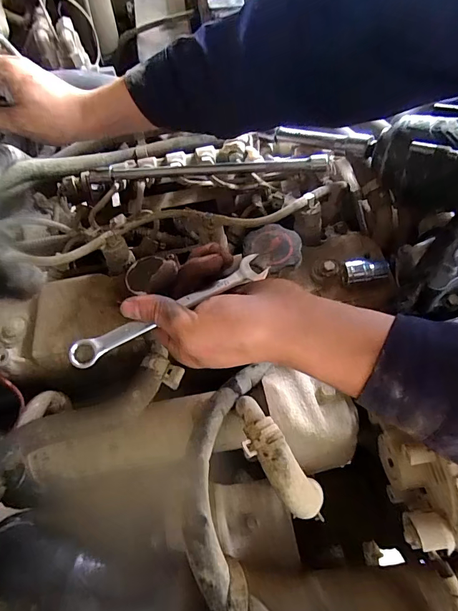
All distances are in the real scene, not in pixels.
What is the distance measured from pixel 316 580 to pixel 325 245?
0.29 m

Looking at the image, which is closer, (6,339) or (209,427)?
(209,427)

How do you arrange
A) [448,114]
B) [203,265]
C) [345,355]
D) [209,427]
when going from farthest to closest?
[448,114]
[209,427]
[203,265]
[345,355]

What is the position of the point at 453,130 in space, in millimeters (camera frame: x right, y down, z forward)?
(194, -151, 321)

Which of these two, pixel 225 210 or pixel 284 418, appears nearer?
pixel 284 418

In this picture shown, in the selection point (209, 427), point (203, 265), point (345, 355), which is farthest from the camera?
point (209, 427)

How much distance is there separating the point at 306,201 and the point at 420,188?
105 millimetres

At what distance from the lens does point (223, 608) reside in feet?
0.71

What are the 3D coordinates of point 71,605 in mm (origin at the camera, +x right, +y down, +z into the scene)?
(-89, 169, 210)

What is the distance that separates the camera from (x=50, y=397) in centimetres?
34.2

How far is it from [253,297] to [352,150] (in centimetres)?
25.3

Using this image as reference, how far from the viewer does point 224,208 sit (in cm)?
47.4

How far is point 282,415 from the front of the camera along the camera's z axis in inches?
12.20

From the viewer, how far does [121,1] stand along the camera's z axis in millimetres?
742

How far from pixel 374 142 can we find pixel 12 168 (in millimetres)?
428

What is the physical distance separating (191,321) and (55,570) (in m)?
0.17

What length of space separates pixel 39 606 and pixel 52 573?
16mm

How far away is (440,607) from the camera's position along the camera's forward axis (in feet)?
0.85

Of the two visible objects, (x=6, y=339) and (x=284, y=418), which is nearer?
(x=284, y=418)

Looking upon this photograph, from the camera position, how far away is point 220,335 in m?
0.23

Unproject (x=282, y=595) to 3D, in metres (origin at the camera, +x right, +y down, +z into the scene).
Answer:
(0.038, 0.205, 0.263)

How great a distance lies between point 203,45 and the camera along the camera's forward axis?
33.3 cm

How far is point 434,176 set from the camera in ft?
1.08
